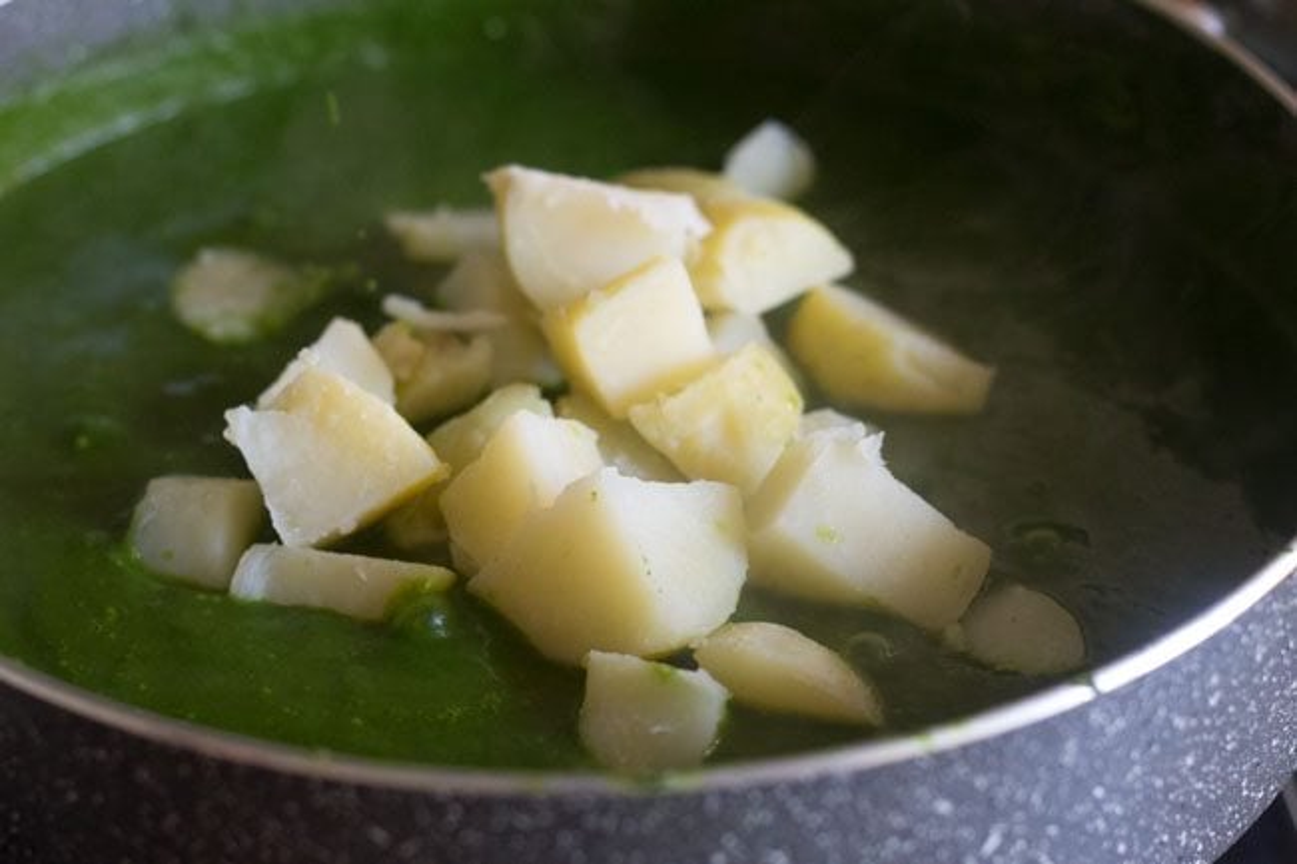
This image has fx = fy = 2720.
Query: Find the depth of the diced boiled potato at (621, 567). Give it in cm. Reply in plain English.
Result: The diced boiled potato at (621, 567) has a depth from the camera of 34.6 centimetres.
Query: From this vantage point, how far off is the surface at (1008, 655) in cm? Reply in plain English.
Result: Measured from the camera, the surface at (1008, 655) is 36.0 centimetres away.
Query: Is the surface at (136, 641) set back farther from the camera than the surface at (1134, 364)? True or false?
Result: False.
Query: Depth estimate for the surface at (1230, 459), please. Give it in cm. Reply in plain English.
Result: The distance from the camera to the surface at (1230, 459) is 40.1 centimetres.
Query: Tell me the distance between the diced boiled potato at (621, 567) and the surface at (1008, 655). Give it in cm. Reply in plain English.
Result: The distance of the diced boiled potato at (621, 567) from the surface at (1008, 655) is about 5.5 centimetres.
